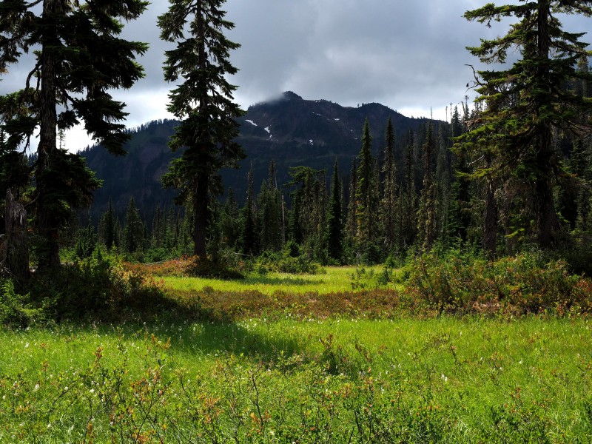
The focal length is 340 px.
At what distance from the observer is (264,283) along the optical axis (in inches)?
706

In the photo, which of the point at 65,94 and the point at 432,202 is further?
the point at 432,202

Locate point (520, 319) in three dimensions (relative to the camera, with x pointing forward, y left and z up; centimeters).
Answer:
(898, -594, -257)

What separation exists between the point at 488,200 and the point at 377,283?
28.3 feet

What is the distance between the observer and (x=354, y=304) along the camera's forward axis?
11531mm

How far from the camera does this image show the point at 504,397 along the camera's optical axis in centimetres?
432

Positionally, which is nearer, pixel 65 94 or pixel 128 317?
pixel 128 317

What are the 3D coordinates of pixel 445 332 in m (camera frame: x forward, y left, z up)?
(7.68, -3.37, -2.50)

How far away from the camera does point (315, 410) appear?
3723 mm

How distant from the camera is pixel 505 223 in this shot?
68.8 feet

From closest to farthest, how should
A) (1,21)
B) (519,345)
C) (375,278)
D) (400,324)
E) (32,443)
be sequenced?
(32,443) < (519,345) < (400,324) < (1,21) < (375,278)

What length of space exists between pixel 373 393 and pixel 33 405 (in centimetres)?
383

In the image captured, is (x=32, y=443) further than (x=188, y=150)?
No

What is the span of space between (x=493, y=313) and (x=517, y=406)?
669 centimetres

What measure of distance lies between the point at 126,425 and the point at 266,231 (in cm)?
7423

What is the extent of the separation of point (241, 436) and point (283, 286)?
44.9ft

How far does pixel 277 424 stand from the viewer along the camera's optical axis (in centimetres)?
347

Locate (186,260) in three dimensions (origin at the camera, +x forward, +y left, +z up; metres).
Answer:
(22.59, 7.31, -2.58)

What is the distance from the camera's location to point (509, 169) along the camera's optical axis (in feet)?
49.6

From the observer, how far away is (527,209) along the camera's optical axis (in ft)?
50.5

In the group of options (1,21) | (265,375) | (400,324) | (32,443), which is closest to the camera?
(32,443)

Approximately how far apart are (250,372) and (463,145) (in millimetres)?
15636

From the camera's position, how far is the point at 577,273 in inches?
458
